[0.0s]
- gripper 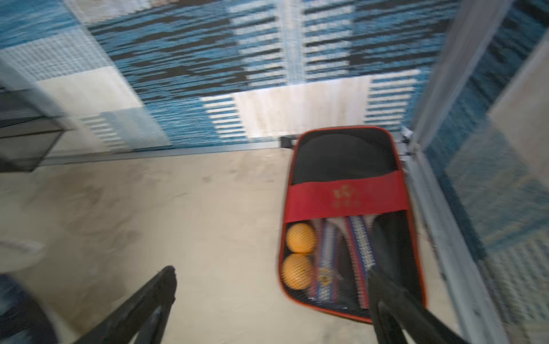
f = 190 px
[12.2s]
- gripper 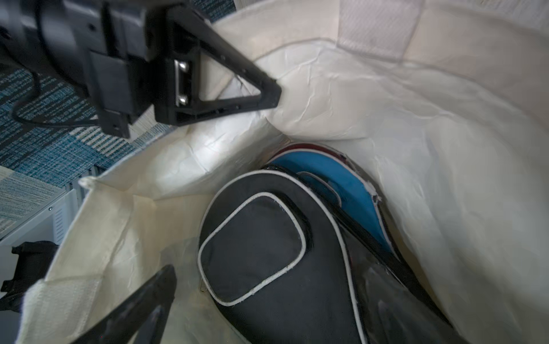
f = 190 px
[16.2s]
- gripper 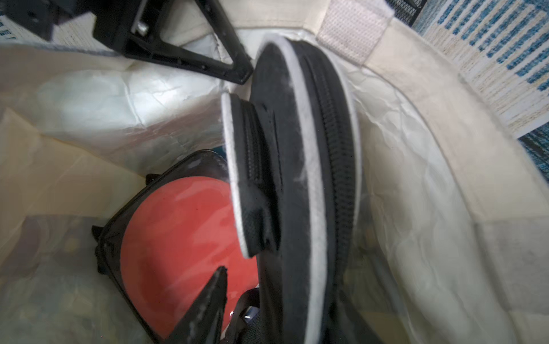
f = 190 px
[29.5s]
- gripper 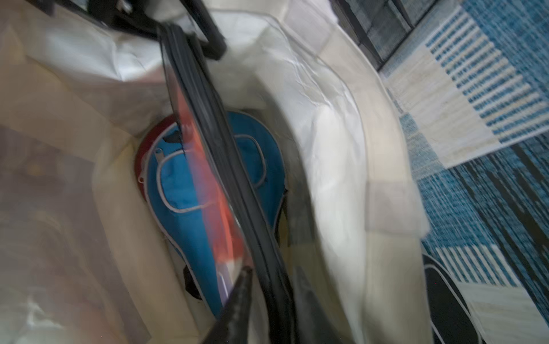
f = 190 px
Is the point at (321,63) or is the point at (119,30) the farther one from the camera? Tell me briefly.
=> The point at (321,63) is further.
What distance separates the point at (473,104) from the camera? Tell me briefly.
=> Estimated at 32.6cm.
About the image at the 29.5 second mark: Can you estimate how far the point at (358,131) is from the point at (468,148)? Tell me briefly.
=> 33.6cm or so.
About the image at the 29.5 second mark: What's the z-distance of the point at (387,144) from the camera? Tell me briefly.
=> That's 15.1cm.
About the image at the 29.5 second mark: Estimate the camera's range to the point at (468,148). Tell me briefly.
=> 34.5cm, roughly.
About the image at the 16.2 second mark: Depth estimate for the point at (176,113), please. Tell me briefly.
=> Somewhere near 16.6cm.
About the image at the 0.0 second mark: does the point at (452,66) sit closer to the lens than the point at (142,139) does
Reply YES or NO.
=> YES
